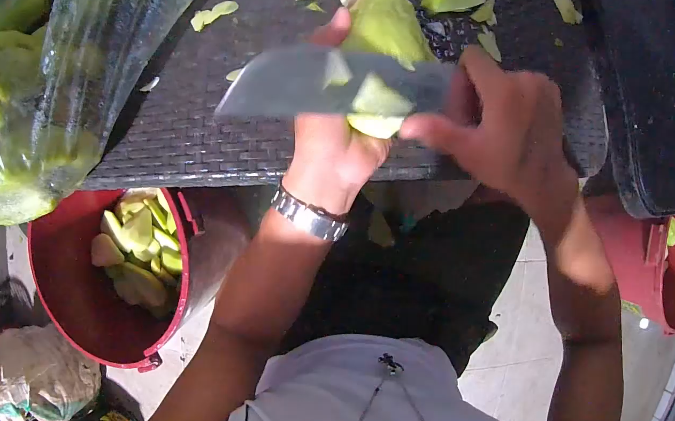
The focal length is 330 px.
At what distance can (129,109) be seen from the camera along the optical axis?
0.32 m

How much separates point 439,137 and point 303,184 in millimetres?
111

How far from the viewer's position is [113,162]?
1.060 feet

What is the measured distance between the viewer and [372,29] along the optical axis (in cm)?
20.2

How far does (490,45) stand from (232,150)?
30.7 cm

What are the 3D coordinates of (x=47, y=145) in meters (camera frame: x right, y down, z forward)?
(-0.250, -0.052, 0.199)

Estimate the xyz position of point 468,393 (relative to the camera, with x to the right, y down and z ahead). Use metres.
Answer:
(0.505, 0.697, 1.047)

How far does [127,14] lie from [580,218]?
456mm

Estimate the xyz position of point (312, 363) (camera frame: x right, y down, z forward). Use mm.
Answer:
(-27, 184, 367)

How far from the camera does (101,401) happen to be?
3.120 feet

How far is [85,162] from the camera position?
0.865ft

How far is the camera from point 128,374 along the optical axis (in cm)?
97.6

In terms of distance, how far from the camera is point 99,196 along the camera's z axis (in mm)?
737

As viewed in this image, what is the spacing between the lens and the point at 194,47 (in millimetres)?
320

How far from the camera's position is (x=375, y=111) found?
19.2 centimetres
